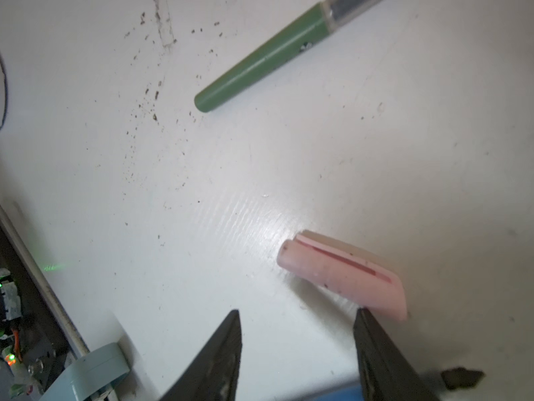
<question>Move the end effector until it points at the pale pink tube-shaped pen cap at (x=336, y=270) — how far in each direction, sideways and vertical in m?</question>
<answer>Right: 0.018 metres, up: 0.016 metres.</answer>
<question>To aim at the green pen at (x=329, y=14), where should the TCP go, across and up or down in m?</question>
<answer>Right: 0.014 metres, up: 0.108 metres.</answer>
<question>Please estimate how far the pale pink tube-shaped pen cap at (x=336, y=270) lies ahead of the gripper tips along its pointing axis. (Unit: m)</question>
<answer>0.011 metres.</answer>
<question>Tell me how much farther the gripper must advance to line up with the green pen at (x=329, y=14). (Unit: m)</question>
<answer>0.050 metres.</answer>
